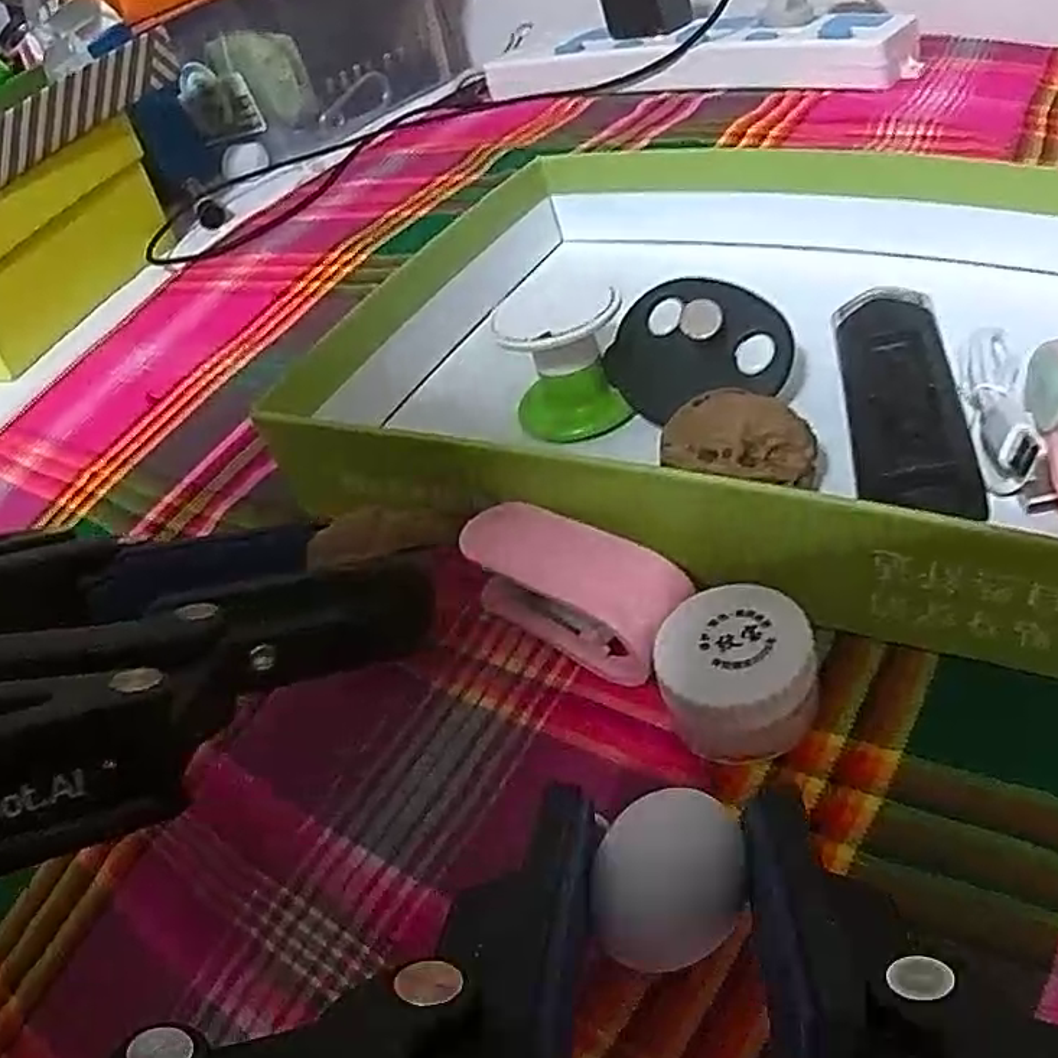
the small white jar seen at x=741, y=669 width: 2.7 cm.
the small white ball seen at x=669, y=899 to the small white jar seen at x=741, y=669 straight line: 4.6 cm.
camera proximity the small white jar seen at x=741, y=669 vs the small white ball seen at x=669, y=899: The small white ball.
